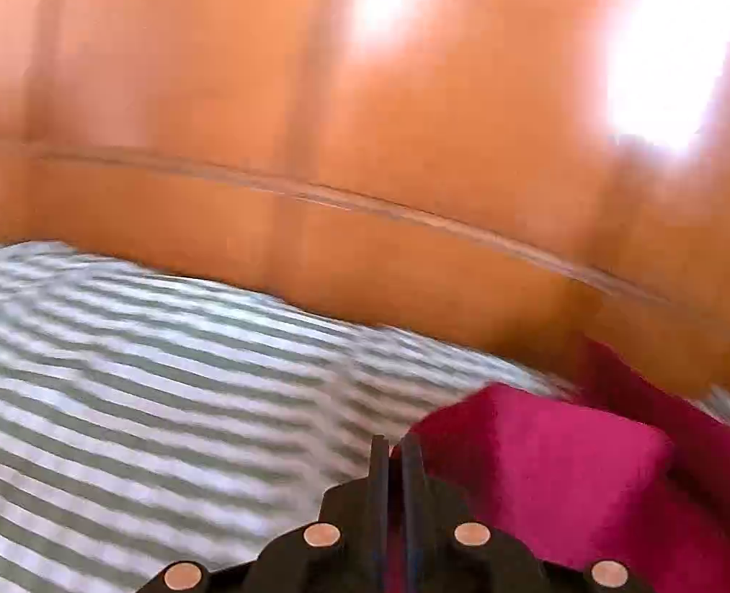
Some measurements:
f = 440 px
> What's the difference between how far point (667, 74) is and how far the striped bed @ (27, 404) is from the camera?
approximately 11.6 centimeters
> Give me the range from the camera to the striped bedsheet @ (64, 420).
approximately 28.1 centimeters
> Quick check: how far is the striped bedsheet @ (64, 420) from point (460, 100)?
approximately 48.4 centimeters
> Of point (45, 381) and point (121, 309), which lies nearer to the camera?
point (45, 381)
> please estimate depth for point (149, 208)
approximately 50.8 centimeters
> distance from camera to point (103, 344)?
approximately 36.1 centimeters
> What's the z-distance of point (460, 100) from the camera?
approximately 44.3 centimeters
